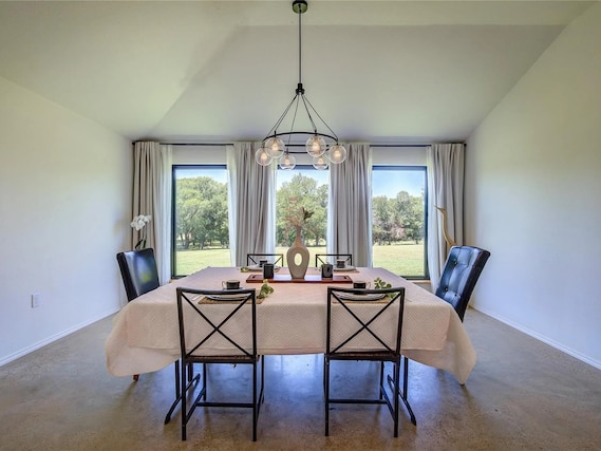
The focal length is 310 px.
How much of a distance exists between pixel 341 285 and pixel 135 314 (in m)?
1.41

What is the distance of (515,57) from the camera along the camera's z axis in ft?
10.8

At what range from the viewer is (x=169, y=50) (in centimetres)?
296

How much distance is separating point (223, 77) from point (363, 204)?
2.49m

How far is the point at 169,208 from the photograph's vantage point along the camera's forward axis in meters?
4.59

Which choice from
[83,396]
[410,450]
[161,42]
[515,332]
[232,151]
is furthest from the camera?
[232,151]

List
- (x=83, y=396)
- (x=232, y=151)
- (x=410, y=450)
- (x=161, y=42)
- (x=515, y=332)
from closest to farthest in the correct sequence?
(x=410, y=450)
(x=83, y=396)
(x=161, y=42)
(x=515, y=332)
(x=232, y=151)

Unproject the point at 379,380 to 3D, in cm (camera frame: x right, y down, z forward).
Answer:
(63, 124, 248)

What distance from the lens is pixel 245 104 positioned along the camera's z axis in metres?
3.88

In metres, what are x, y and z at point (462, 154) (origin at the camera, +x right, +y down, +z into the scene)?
(2.40, -1.05, 4.62)

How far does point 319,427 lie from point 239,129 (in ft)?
12.1

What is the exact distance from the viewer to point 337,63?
3348mm

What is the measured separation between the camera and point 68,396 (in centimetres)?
220

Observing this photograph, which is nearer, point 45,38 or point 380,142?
point 45,38

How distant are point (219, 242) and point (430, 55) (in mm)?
3653

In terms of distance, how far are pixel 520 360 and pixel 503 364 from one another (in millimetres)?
219

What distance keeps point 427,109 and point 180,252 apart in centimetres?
408

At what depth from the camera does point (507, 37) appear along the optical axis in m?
3.06

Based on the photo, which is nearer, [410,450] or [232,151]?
[410,450]

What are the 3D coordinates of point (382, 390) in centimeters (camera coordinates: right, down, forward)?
(58, 116, 219)

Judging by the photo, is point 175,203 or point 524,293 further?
point 175,203

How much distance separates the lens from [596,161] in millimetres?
2756

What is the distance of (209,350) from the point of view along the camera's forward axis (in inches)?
72.9
